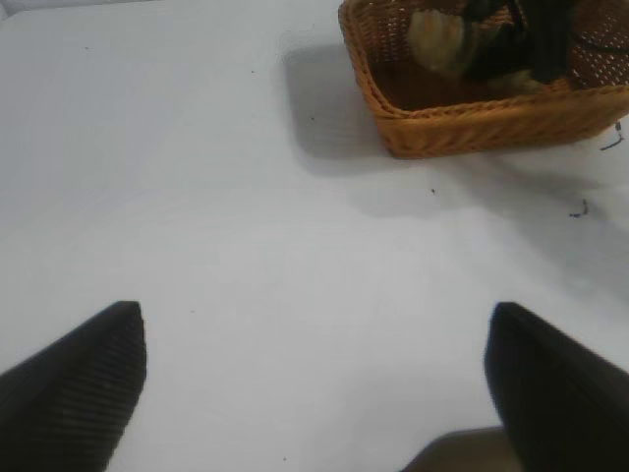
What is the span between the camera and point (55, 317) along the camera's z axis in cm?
36.7

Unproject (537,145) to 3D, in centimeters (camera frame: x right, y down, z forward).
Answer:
(19.0, -6.9, 44.9)

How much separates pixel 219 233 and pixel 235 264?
0.106ft

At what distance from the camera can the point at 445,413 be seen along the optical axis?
32.1 cm

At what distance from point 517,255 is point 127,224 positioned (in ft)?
1.012

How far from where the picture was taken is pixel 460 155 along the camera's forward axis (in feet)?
1.463

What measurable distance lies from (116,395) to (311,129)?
0.387 m

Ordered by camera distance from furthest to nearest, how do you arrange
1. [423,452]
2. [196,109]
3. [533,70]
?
1. [196,109]
2. [533,70]
3. [423,452]

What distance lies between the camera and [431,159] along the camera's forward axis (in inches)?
17.46

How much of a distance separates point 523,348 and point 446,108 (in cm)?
30.0

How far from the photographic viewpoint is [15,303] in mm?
374

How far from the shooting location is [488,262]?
0.386 metres

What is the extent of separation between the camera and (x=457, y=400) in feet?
1.067

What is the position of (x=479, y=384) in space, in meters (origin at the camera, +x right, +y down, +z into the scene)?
(0.103, 0.106, 0.333)

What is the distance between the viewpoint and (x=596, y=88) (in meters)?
0.427

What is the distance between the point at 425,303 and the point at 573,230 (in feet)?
0.459

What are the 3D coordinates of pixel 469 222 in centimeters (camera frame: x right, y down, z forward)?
(11.9, 0.0, 40.7)

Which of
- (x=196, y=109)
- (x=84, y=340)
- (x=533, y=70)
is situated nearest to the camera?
(x=84, y=340)

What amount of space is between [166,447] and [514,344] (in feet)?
0.881

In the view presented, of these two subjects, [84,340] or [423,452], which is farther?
[423,452]

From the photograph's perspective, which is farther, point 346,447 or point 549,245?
point 549,245

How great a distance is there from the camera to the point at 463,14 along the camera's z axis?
466mm

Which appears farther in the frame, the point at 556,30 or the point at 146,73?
the point at 146,73
